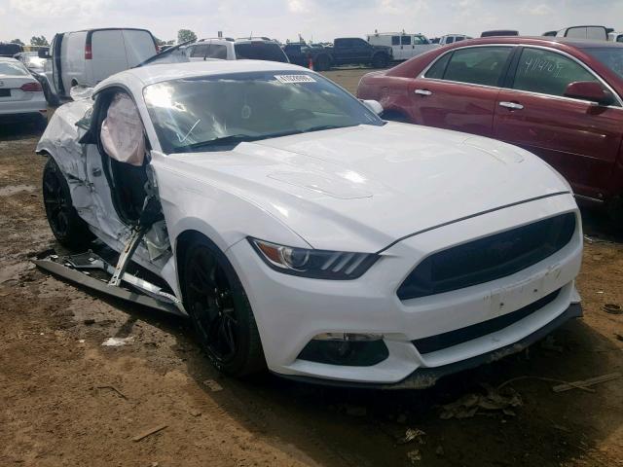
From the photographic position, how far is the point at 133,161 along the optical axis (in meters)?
4.00

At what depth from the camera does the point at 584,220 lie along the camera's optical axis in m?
5.69

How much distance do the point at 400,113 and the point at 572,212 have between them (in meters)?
3.80

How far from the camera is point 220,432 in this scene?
274cm

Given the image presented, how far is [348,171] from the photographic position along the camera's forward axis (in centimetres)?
305

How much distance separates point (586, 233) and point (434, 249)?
3.39m

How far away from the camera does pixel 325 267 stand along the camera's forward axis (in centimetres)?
255

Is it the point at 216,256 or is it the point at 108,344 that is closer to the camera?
the point at 216,256

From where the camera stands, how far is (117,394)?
3.08m

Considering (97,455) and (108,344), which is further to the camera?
(108,344)

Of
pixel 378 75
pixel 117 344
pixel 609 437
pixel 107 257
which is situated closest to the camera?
pixel 609 437

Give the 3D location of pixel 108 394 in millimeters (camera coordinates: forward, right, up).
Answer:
(3092, -1027, -815)

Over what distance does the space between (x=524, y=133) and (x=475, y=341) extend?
3.29 m

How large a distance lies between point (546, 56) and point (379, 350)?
4.09m

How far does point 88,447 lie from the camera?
2684mm

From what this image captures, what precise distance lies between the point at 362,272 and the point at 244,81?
85.5 inches

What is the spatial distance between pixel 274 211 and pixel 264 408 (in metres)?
0.95

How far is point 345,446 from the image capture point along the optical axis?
260 cm

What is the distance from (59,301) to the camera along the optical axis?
430 centimetres

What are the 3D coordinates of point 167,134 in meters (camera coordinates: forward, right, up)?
(3.65, -0.86, 0.59)

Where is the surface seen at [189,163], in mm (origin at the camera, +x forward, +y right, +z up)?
(3375, -675, 384)

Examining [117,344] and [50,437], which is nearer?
[50,437]

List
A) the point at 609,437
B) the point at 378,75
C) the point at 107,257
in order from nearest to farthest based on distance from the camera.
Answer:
the point at 609,437 → the point at 107,257 → the point at 378,75
